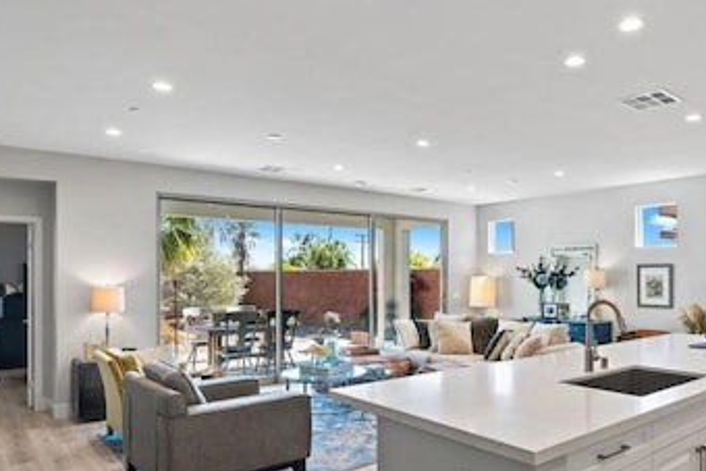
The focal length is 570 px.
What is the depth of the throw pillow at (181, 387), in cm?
359.0
